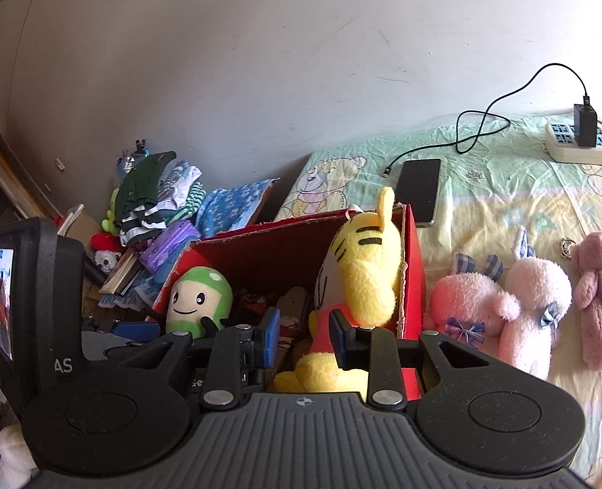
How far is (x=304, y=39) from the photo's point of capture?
1.657ft

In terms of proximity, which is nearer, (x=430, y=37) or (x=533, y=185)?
(x=533, y=185)

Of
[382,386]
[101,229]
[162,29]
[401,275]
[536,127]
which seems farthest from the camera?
[101,229]

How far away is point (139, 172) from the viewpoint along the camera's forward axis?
71.4 cm

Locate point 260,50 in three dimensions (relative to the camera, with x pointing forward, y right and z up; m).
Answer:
(0.553, -0.095, 0.446)

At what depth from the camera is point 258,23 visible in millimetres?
497

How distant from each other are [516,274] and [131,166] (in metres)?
1.137

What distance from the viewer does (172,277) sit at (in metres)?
0.351

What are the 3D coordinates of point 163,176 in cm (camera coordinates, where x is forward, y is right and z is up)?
(70.9, -37.6, 18.5)

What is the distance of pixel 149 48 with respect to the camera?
594 millimetres

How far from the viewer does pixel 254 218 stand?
2.216ft

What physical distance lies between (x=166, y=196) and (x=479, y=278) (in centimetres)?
73.3

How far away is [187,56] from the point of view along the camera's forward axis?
59.9cm

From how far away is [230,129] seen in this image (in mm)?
756

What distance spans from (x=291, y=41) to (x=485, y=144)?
1.498 feet

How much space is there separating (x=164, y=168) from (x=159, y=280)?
327 millimetres

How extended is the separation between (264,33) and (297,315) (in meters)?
0.587

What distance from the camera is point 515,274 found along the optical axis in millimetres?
217

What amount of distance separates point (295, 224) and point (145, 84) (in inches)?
30.71

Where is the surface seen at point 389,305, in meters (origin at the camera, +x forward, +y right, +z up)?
(0.178, 0.057, -0.040)

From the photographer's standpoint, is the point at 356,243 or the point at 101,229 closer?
the point at 356,243

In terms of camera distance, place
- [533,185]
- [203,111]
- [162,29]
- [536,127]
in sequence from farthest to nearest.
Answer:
[203,111], [162,29], [536,127], [533,185]

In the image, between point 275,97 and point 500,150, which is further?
point 275,97
